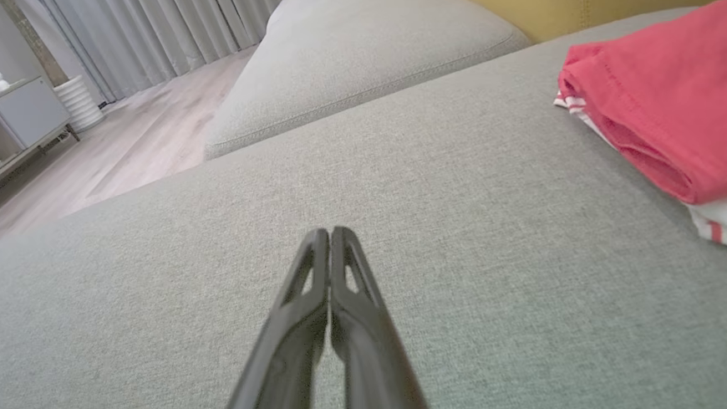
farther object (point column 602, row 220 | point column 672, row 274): Point column 602, row 220.
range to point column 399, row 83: 24 inches.
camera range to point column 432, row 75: 24 inches.
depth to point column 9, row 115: 86 inches.
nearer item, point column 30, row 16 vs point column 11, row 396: Point column 11, row 396.
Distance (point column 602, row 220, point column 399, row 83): 17 inches.
